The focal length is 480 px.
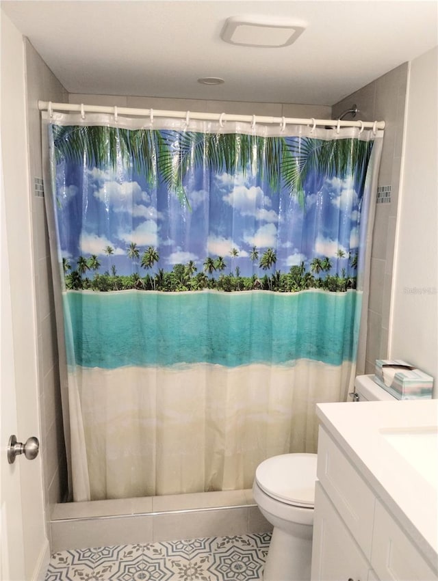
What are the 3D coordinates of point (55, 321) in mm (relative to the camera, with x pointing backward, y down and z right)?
(-2293, 150, -788)

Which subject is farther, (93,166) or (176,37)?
(93,166)

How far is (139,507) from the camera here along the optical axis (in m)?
2.31

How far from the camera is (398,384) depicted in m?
1.88

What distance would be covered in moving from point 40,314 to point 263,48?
142cm

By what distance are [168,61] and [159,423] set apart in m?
1.68

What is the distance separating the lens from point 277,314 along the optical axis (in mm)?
2352

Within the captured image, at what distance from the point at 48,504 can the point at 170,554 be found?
603 millimetres

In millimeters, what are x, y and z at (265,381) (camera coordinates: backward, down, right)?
(-2428, 462, 239)

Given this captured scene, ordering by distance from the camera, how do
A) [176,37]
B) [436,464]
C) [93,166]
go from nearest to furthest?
[436,464], [176,37], [93,166]

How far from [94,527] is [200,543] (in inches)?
20.1

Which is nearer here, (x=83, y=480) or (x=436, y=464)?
(x=436, y=464)

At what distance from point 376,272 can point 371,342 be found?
1.17 ft

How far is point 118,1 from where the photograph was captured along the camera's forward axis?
149 cm

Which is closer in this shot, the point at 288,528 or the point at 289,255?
the point at 288,528

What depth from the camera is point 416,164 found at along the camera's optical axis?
2.01 meters

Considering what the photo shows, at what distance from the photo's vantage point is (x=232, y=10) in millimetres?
1540

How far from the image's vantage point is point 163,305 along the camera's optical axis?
2266 mm

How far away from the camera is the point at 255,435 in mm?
2475

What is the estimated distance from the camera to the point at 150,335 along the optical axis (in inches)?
90.0

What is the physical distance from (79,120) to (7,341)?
1135 mm

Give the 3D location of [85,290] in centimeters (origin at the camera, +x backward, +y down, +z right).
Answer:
(-219, 0, -61)

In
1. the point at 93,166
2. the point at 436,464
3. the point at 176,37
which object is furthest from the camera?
the point at 93,166
